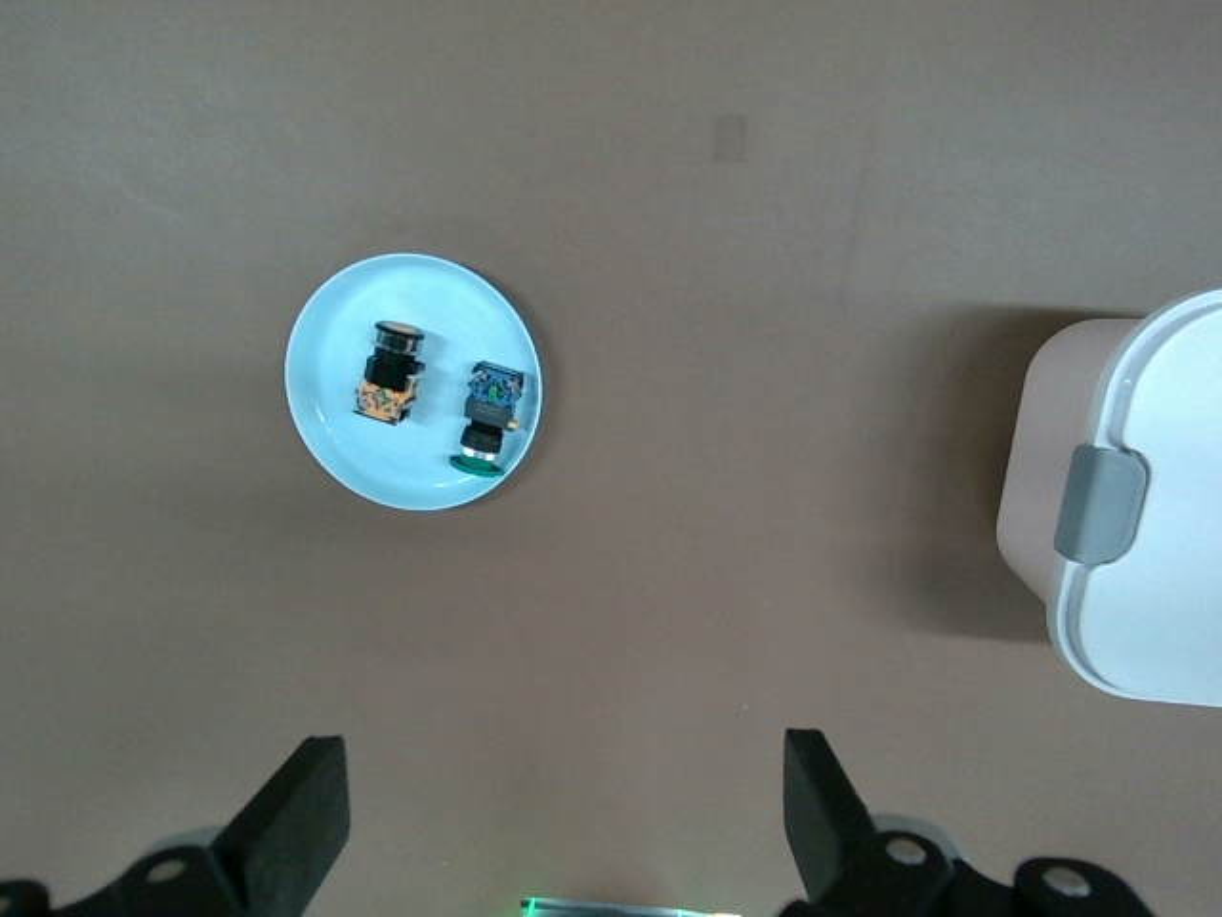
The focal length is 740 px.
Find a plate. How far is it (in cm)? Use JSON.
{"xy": [396, 467], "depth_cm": 55.8}
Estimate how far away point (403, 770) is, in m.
0.628
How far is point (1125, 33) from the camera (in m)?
0.475
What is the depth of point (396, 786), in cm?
63.2
